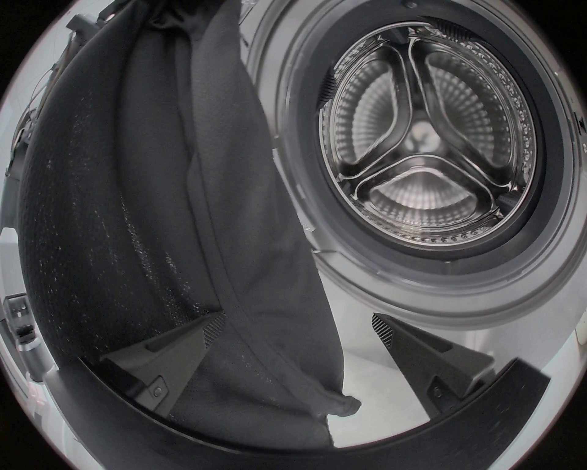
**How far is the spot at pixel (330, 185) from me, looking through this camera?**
Approximately 0.240m

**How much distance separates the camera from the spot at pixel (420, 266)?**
Approximately 0.169m

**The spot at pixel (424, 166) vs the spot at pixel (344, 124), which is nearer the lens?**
The spot at pixel (424, 166)

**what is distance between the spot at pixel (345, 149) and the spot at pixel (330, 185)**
Approximately 0.269m

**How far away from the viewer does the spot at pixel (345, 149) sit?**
Approximately 0.422m

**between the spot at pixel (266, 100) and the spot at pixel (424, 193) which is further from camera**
The spot at pixel (424, 193)

